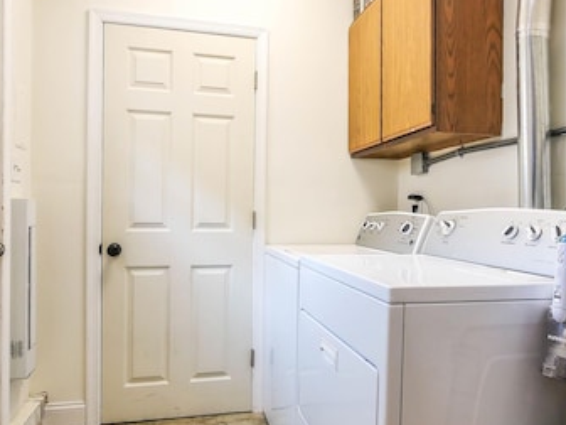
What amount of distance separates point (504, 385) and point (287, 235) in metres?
1.52

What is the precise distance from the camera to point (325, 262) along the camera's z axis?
1356 mm

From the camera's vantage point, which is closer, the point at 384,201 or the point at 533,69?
the point at 533,69

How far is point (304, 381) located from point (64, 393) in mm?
1318

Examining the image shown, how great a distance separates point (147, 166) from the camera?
7.18ft

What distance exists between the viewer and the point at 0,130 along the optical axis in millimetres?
1681

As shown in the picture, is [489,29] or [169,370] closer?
[489,29]

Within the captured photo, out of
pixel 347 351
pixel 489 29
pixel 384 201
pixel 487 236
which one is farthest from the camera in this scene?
pixel 384 201

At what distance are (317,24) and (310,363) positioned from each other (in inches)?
73.4

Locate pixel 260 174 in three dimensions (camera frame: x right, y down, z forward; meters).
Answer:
(-0.12, -0.20, 2.32)

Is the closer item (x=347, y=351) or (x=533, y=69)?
(x=347, y=351)

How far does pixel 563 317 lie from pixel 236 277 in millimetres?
1648

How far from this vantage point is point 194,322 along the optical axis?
2230 millimetres

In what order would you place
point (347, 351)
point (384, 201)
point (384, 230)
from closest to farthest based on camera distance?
point (347, 351) < point (384, 230) < point (384, 201)

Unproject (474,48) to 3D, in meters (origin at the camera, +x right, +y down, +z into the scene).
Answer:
(0.73, -0.62, 1.62)

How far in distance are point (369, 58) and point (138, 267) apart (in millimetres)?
1577

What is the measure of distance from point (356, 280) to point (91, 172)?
158 centimetres

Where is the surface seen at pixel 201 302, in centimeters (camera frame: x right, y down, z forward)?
(-43, 48, 224)

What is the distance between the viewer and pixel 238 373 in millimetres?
2271

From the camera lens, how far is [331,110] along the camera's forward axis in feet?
7.99

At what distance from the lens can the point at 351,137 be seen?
94.2 inches

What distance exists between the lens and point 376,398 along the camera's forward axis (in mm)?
927

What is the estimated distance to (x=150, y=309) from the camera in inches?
85.9
